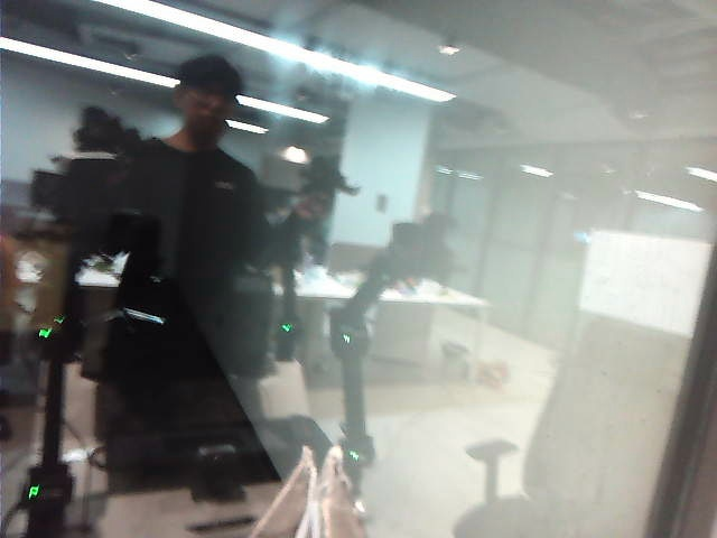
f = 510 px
Distance of the point at (x=247, y=453) from the lens (metres)? Tell me briefly. It's 1.248 metres away.
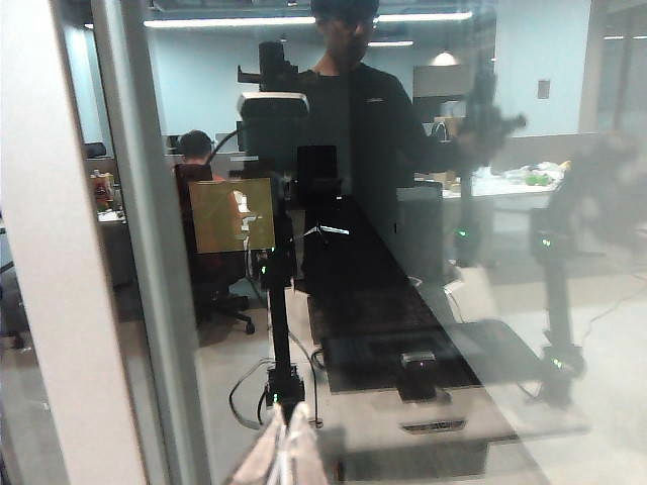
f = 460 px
Distance of the point at (x=56, y=289) from the lens (metres)? Tell me briefly. It's 0.203 metres away.
